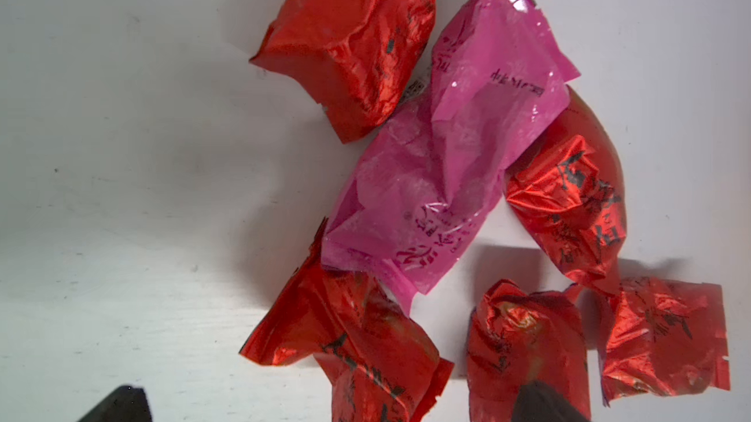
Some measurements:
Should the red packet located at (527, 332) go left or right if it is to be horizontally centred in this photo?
Left
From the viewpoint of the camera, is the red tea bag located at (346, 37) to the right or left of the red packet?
Left
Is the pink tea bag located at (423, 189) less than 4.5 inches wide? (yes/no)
Yes
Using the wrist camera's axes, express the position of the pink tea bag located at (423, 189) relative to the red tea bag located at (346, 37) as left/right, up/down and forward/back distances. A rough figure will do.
1 inch to the right, 2 inches down, 0 inches forward
